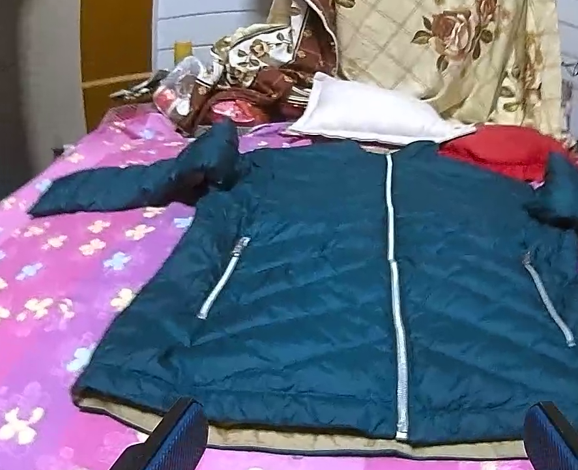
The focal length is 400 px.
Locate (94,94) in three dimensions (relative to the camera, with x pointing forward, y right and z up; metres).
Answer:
(1.445, -0.810, 0.592)

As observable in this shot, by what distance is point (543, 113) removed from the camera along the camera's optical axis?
3.253 ft

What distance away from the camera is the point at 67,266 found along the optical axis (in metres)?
0.49

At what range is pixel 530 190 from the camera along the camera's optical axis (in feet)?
2.12

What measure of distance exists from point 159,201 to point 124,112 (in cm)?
66.3

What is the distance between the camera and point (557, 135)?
1.01m

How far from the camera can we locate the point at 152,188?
2.054 ft

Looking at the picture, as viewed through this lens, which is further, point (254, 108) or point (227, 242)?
point (254, 108)

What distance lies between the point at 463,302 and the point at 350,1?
41.81 inches

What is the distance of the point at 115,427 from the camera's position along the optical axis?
273 mm

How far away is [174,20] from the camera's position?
131.1 centimetres

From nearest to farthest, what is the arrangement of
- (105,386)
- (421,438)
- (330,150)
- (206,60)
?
(421,438) < (105,386) < (330,150) < (206,60)

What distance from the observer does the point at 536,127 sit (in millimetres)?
999

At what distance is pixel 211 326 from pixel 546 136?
0.97 m

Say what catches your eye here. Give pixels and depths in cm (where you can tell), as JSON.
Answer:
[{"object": "dark teal quilted jacket", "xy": [345, 291], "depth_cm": 37.0}, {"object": "pink flowered bed cover", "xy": [13, 330]}, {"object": "red garment", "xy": [502, 147], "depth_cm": 80.6}, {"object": "white pillow", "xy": [365, 115], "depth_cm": 94.3}]

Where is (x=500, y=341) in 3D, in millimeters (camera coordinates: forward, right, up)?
(307, 183, -90)

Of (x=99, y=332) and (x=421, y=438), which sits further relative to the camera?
(x=99, y=332)

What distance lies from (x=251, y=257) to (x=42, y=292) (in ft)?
0.90
